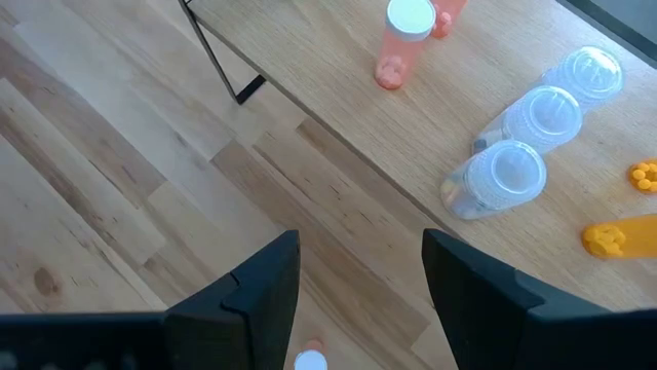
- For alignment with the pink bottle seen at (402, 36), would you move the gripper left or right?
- Right
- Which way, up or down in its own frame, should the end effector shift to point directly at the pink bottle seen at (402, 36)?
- Up
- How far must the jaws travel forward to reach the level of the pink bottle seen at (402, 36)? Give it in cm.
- 9.8 centimetres
